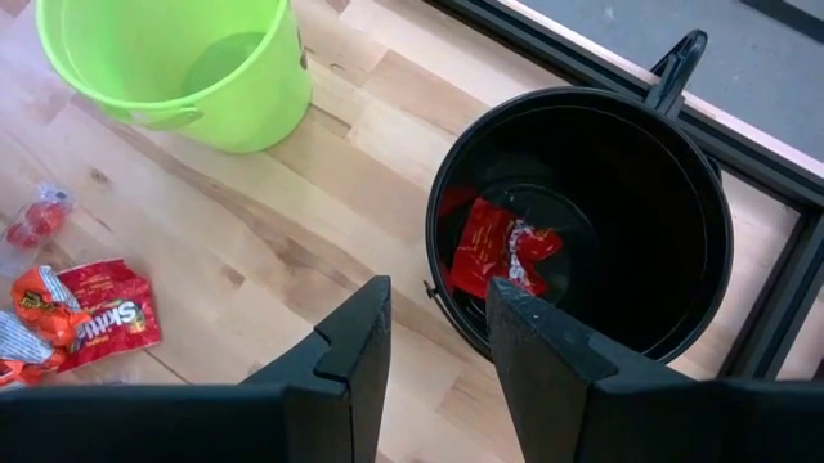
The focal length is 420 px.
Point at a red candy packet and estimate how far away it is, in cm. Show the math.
Pixel: (110, 290)
Edges: (89, 266), (110, 354)
Apparent span = sqrt((110 - 89)^2 + (354 - 266)^2) = 90 px
Real span ≈ 7.1 cm
Depth = focal length * real span / apparent span = 420 * 7.1 / 90 = 33.1 cm
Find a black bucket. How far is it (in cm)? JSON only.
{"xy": [580, 156], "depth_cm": 26.9}
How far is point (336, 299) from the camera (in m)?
0.315
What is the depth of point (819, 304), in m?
0.296
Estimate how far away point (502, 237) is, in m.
0.296
